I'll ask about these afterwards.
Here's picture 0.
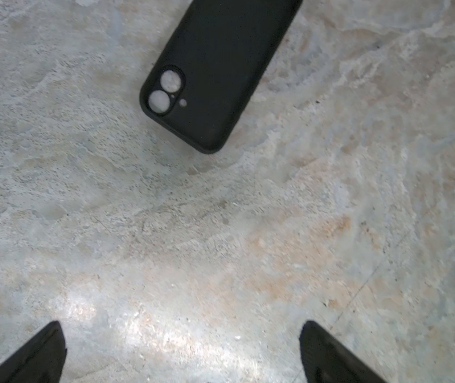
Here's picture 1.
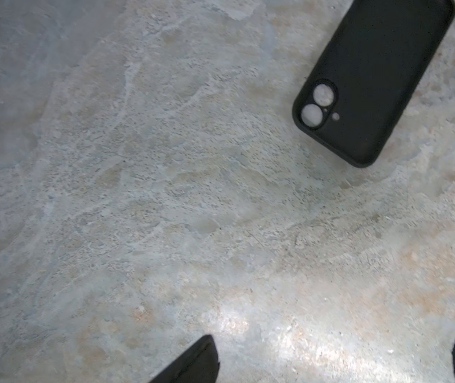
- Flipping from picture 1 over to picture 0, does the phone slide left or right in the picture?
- Left.
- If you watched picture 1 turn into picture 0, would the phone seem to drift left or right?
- Left.
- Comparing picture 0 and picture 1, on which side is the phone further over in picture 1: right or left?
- Right.
